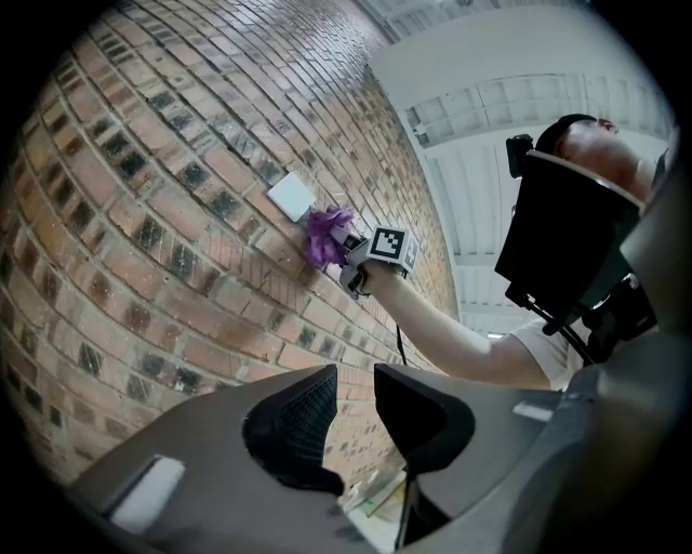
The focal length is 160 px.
Could you estimate how far pixel <408, 225> is from the camera? In centimetres, please.

The depth is 79.2 cm.

How far is pixel <216, 357> from where the picture was taken? In centimetres, please.

Depth: 23.4 cm.

How much deeper does the cloth near <324, 235> sit in the image than pixel <202, 242>? In centimetres, please.

It's 15.4 cm farther away.

Of pixel <323, 269> and pixel <346, 391>, which lies nearer to the camera?

Pixel <323, 269> is nearer.

does pixel <488, 286> exceed 100 cm in distance from the camera

yep

Depth reading at pixel <333, 166>? In centimetres, please.

42.6 cm or so.

how far is it the cloth near <324, 235> to pixel <408, 225>
In centimetres, please.

It's about 57.6 cm.

If you measured straight from pixel <323, 269> to pixel <216, 357> with a ruler, what would you get? In centimetres, please.

That's roughly 30.4 cm.

